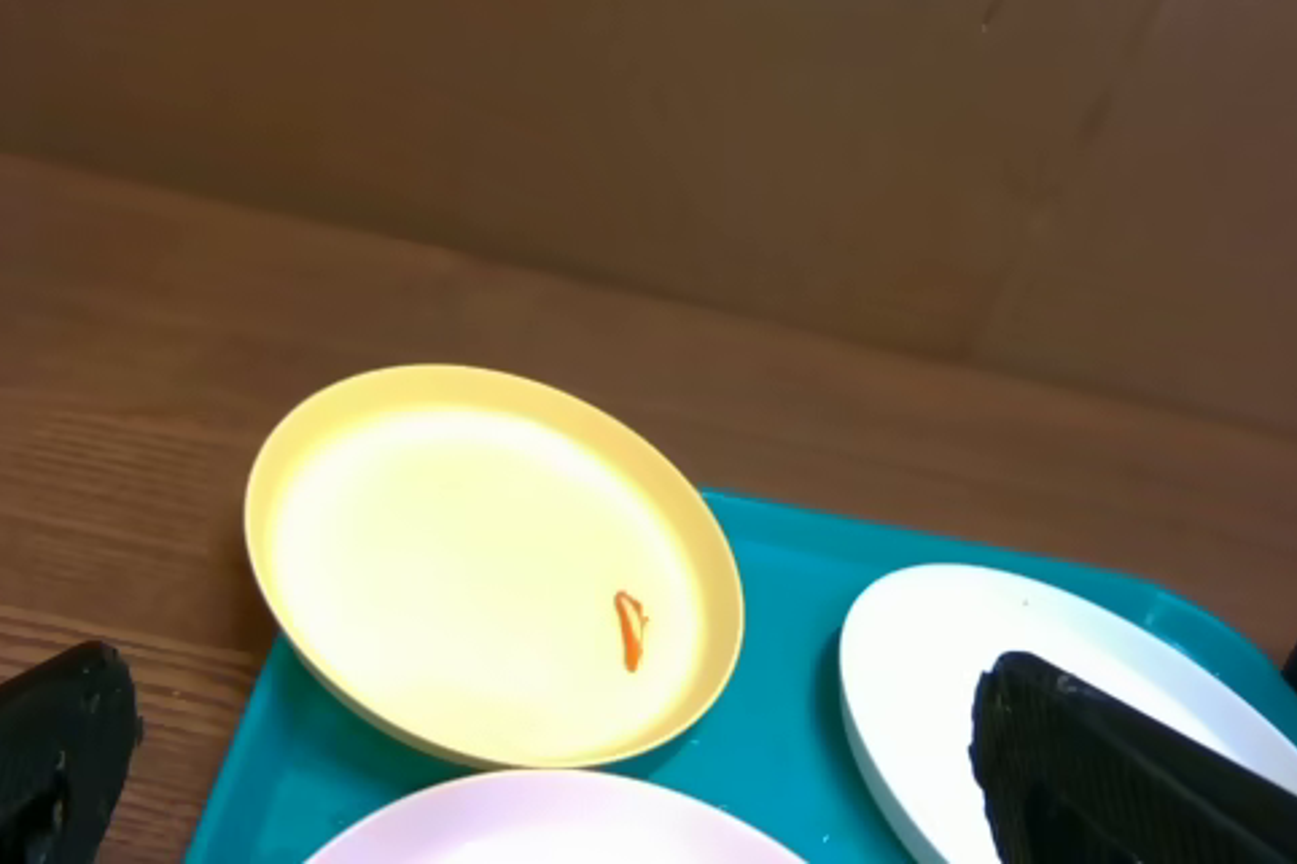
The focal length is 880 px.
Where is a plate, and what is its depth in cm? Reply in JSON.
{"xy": [493, 566], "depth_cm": 33.5}
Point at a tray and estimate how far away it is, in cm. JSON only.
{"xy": [316, 768], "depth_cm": 25.8}
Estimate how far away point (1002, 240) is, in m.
0.595
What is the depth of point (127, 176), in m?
0.604
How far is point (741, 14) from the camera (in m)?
0.524
